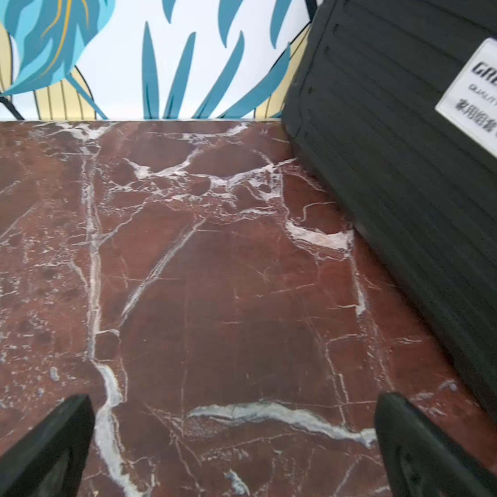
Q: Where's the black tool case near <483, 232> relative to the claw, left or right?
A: Looks like right.
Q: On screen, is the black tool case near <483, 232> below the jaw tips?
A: No.
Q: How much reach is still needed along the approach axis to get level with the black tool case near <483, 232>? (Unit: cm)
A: Roughly 9.7 cm.
